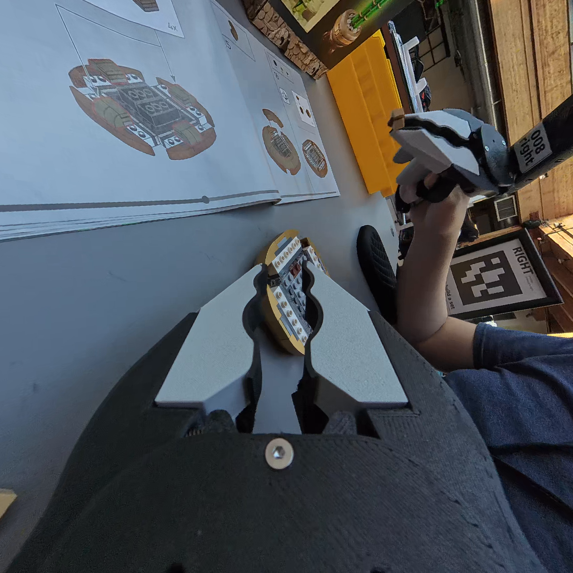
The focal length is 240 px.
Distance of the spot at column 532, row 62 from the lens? I'd estimate 181.4 inches.
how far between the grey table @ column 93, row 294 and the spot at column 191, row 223 Just about 2.5 inches.
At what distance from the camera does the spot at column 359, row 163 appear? The depth is 20.8 inches.
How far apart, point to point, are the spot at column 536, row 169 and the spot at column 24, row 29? I'd say 15.5 inches.
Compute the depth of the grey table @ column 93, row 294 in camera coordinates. Roughly 3.8 inches from the viewpoint.
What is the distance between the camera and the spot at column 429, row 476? 1.8 inches or so.
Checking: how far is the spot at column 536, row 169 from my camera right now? Depth: 9.8 inches.
